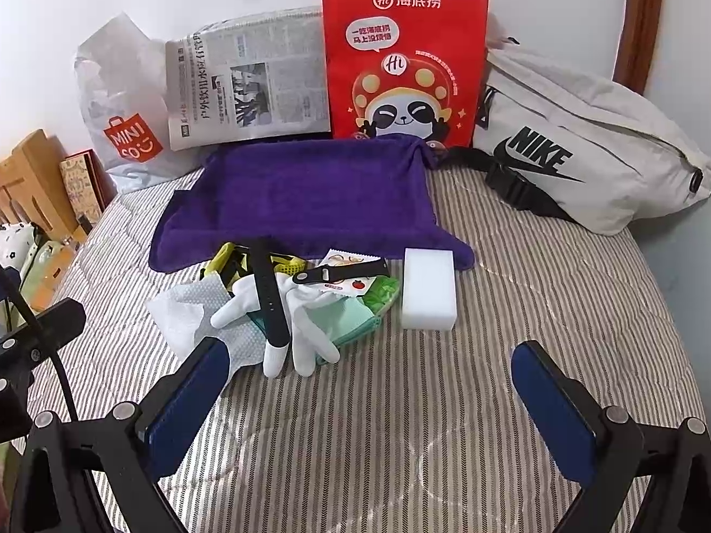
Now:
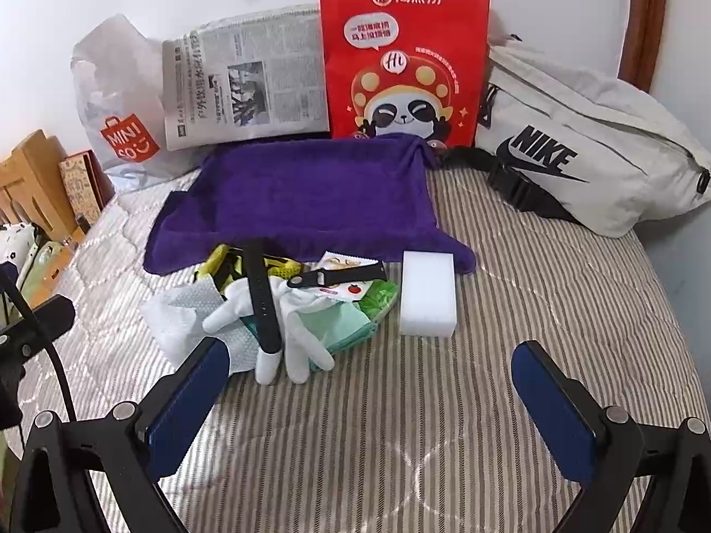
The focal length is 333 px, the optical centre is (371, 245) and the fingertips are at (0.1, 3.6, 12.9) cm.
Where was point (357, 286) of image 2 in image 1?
[361, 281]
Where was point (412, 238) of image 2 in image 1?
[412, 235]
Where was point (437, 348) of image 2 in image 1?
[438, 341]
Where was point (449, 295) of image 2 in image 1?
[449, 290]
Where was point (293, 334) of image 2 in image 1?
[301, 328]
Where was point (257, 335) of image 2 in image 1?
[265, 330]
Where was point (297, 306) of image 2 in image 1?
[303, 301]
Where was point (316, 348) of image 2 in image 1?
[322, 342]
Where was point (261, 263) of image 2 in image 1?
[267, 260]
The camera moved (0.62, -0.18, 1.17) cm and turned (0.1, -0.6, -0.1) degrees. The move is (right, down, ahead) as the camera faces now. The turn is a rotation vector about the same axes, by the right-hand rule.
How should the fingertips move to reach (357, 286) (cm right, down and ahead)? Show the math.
In image 1: (361, 281)
Lens distortion: small
Without the rotation = (361, 281) rotated by (-0.1, 0.6, 0.1) degrees = (364, 282)
Shift in x = 364 - 357 = 7 px, too small to triangulate
Estimated depth ≈ 30.0 cm
Right of the camera = (x - centre x) × depth / focal length = (357 - 371) × 30.0 / 333 = -1.3 cm
Down from the camera = (y - centre y) × depth / focal length = (286 - 245) × 30.0 / 333 = 3.7 cm
Offset = (right, down, depth) - fingertips = (-1.3, 3.7, 30.0) - (0.1, 3.6, 12.9) = (-1.4, 0.1, 17.1) cm
Between the fingers? no
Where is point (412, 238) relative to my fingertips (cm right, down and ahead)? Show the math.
In image 1: (412, 235)
Lens distortion: small
Without the rotation = (412, 235) rotated by (-0.1, 0.6, 0.1) degrees = (416, 236)
Shift in x = 416 - 412 = 4 px, too small to triangulate
Estimated depth ≈ 34.3 cm
Right of the camera = (x - centre x) × depth / focal length = (412 - 371) × 34.3 / 333 = 4.2 cm
Down from the camera = (y - centre y) × depth / focal length = (238 - 245) × 34.3 / 333 = -0.7 cm
Offset = (right, down, depth) - fingertips = (4.2, -0.7, 34.3) - (0.1, 3.6, 12.9) = (4.1, -4.3, 21.4) cm
Between the fingers? no
